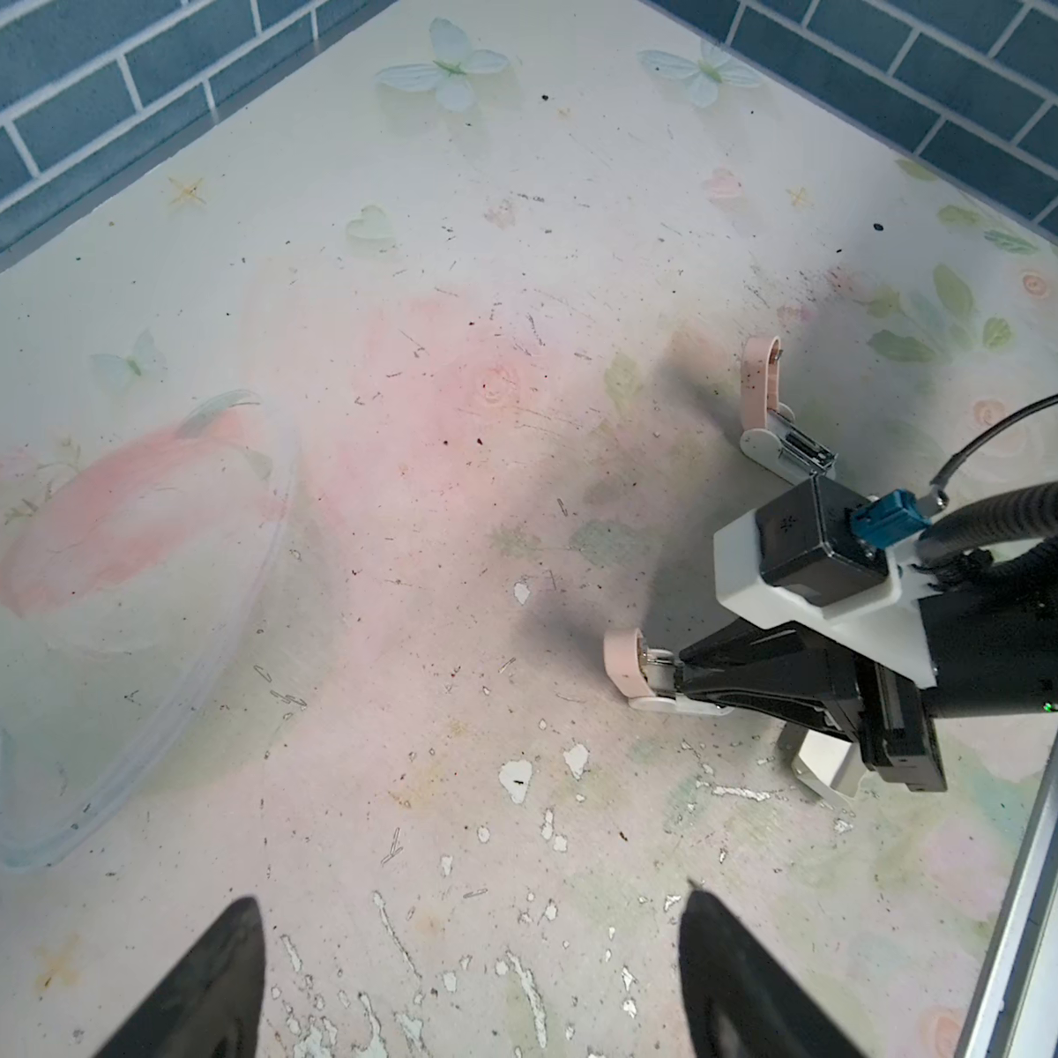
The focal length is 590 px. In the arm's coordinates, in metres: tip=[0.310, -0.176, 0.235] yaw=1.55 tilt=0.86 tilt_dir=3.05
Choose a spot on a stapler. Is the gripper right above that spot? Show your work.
Stapler: pixel (624, 659)
Spot straight below the gripper: (425, 864)
Offset right in the picture ≈ 0.104 m
Offset up in the picture ≈ 0.093 m
Picture right, in the arm's axes = (cos(yaw), sin(yaw)) = (cos(1.55), sin(1.55)) = (0.021, 1.000)
Picture up, in the arm's axes = (-sin(yaw), cos(yaw)) = (-1.000, 0.021)
Move = offset right * picture right + offset up * picture up = 0.104 * (0.021, 1.000) + 0.093 * (-1.000, 0.021) = (-0.091, 0.106) m
New position = tip + move = (0.310, -0.176) + (-0.091, 0.106) = (0.219, -0.070) m
Distance to move = sqrt((-0.091)^2 + 0.106^2) = 0.140 m
Lined up (within 0.02 m)? 0.140 >= 0.02, so no
